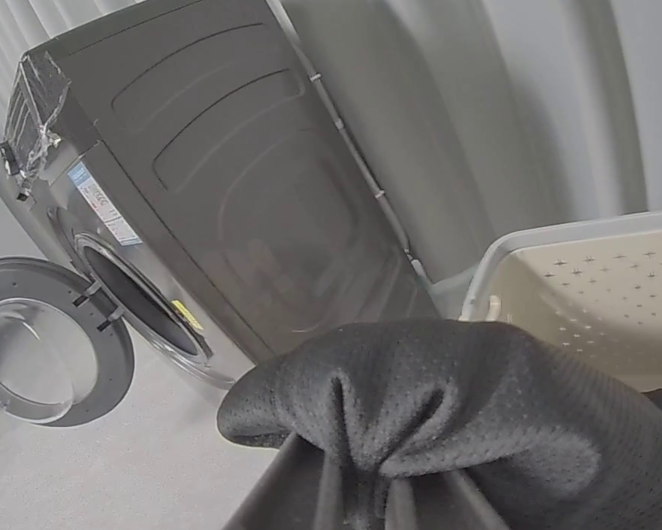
**Question:** In terms of distance from the camera, does the spot at (119, 140) exceed the spot at (513, 155)?
(A) No
(B) Yes
**Answer:** A

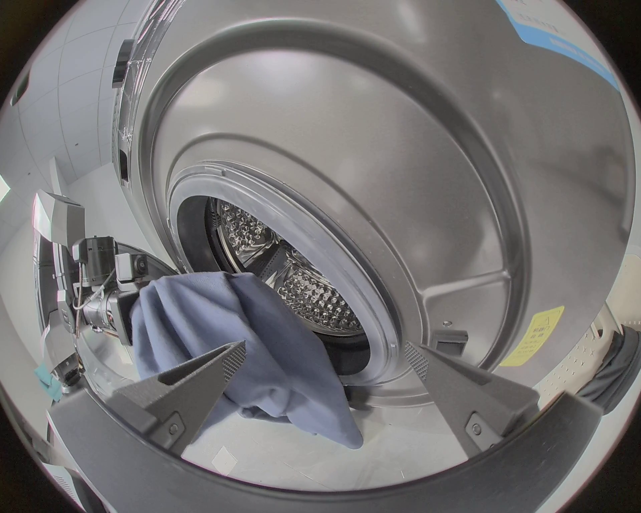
**Question:** In terms of distance from the camera, does the spot at (424, 261) exceed the spot at (181, 326)?
(A) Yes
(B) No
**Answer:** B

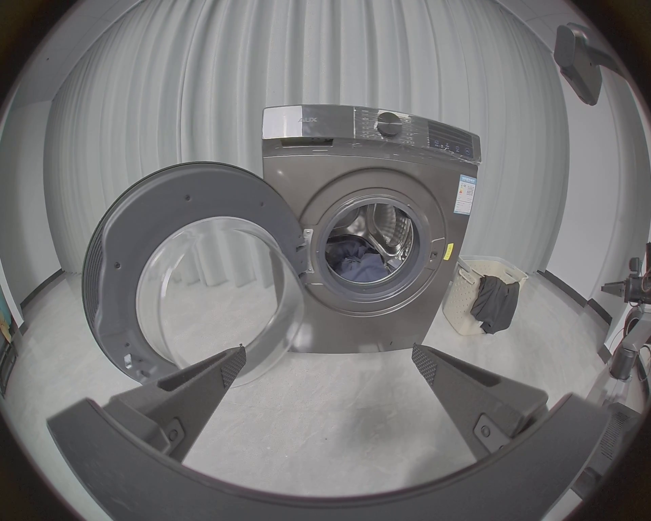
**Question:** In terms of distance from the camera, does the washing machine at (365, 170) exceed the spot at (371, 381)?
(A) No
(B) Yes
**Answer:** A

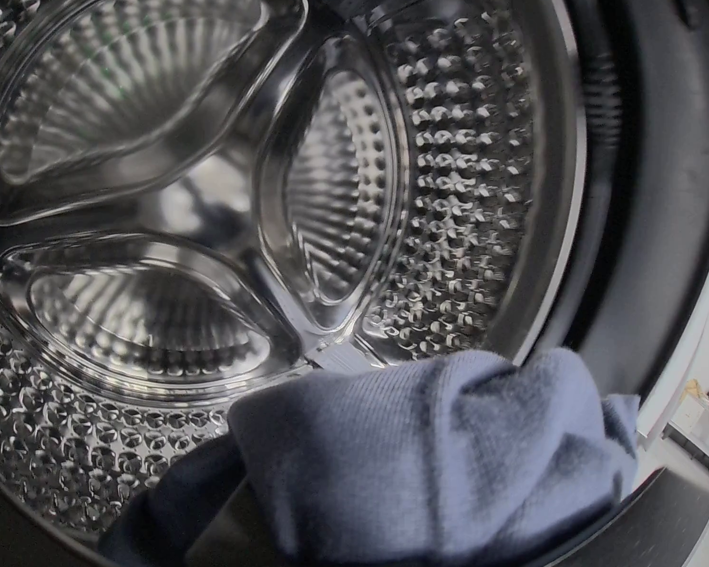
**Question:** In terms of distance from the camera, does the steel drum at (149, 198) exceed the spot at (295, 148)?
(A) Yes
(B) No
**Answer:** B

